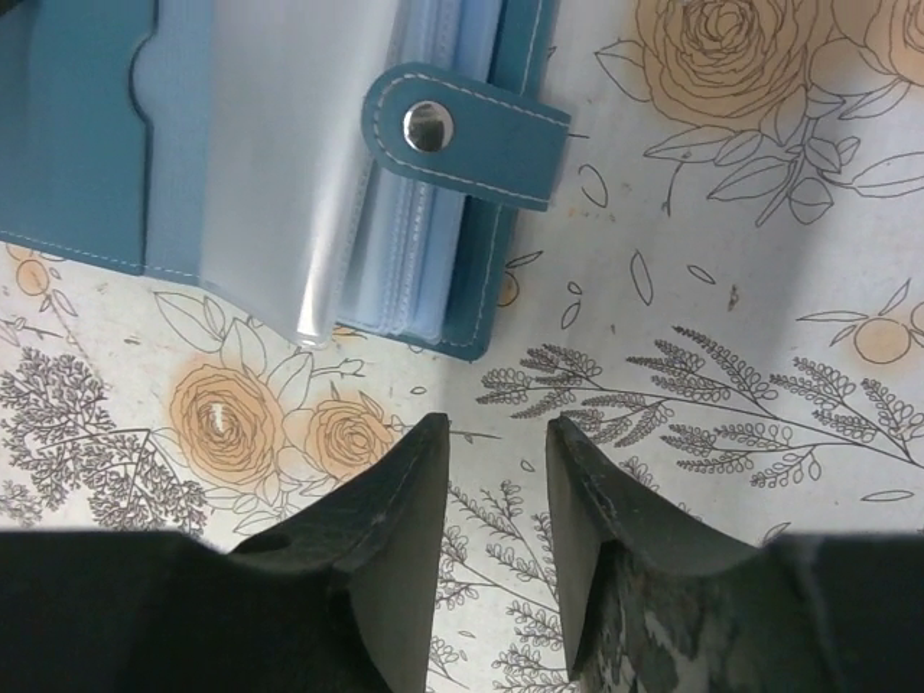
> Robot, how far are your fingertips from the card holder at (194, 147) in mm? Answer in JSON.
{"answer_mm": 110}
